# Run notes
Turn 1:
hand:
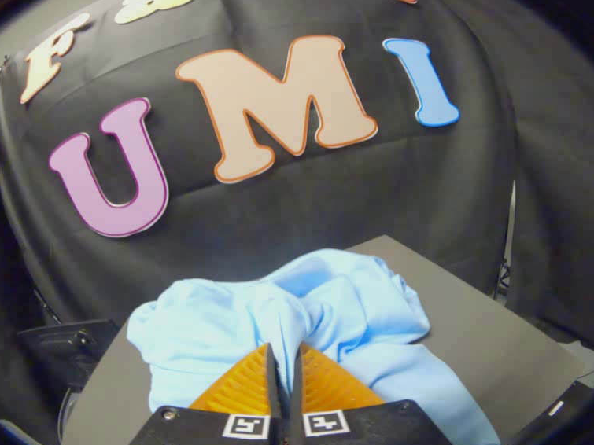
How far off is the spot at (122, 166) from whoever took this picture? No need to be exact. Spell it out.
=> forty-three centimetres
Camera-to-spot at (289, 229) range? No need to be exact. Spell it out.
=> fifty-three centimetres
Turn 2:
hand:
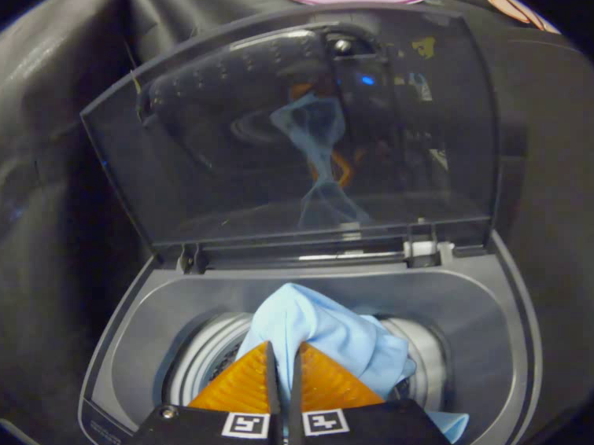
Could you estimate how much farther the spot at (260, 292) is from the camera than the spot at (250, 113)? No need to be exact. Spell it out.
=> five centimetres
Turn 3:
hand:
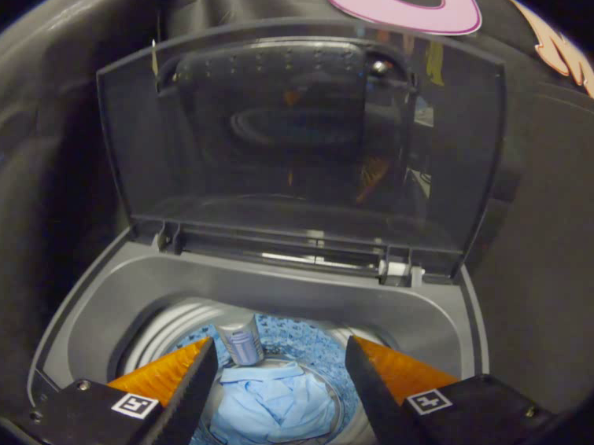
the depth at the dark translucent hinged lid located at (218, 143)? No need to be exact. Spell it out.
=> twenty centimetres
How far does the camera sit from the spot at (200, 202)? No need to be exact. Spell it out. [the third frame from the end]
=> forty-eight centimetres
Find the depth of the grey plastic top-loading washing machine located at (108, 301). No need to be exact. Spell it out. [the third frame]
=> twenty centimetres
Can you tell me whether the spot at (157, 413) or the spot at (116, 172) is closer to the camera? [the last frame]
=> the spot at (157, 413)
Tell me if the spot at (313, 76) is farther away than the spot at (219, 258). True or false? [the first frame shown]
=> false
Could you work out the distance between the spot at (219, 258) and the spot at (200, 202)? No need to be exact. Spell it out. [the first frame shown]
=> fifteen centimetres
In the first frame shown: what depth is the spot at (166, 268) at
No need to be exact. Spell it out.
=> fifty-three centimetres
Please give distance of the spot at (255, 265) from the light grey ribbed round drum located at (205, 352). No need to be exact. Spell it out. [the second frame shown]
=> twelve centimetres
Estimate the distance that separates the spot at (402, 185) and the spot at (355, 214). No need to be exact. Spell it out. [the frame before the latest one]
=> five centimetres
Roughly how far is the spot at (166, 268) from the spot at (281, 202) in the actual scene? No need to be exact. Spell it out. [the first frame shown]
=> thirty-one centimetres
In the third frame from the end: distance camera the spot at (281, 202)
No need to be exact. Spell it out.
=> fifty centimetres
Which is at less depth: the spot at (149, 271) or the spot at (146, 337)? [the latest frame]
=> the spot at (146, 337)
